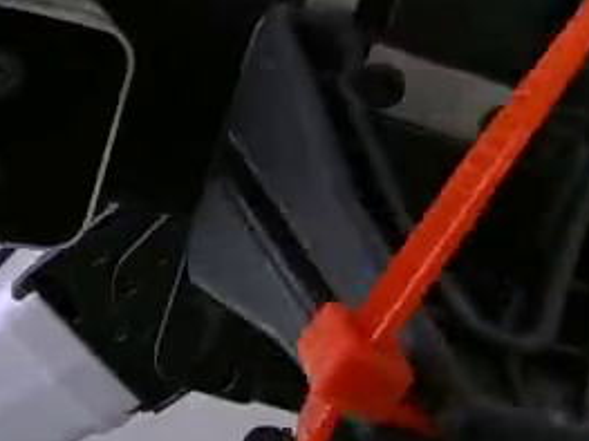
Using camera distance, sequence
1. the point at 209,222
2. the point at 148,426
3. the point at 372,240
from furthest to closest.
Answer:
1. the point at 148,426
2. the point at 209,222
3. the point at 372,240

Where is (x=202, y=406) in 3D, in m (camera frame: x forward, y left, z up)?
(0.896, 0.092, -0.184)

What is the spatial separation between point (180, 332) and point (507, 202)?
0.063 meters

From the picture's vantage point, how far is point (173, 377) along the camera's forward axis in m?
0.160

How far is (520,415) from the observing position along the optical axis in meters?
0.080

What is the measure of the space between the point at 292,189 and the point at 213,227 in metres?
0.026

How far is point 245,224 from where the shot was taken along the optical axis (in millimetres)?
129

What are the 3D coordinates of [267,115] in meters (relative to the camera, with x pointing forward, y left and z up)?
(0.128, 0.004, 0.016)

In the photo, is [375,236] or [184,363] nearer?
[375,236]

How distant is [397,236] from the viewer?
0.102 m

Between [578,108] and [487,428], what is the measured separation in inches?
3.01

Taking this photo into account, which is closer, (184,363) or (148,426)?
(184,363)

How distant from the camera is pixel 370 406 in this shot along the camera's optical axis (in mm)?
81

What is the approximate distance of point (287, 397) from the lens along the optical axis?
0.553 ft

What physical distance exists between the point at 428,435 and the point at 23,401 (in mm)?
218

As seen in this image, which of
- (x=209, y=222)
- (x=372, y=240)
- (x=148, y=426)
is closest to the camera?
(x=372, y=240)

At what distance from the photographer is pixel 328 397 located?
8.0 centimetres

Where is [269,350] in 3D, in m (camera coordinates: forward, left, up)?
(0.162, 0.004, -0.023)

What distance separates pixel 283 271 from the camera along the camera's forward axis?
0.114 m

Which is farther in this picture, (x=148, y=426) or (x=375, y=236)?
(x=148, y=426)

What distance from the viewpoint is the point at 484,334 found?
0.090 m

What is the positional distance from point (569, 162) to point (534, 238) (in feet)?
0.043

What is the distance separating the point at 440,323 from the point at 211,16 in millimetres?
90
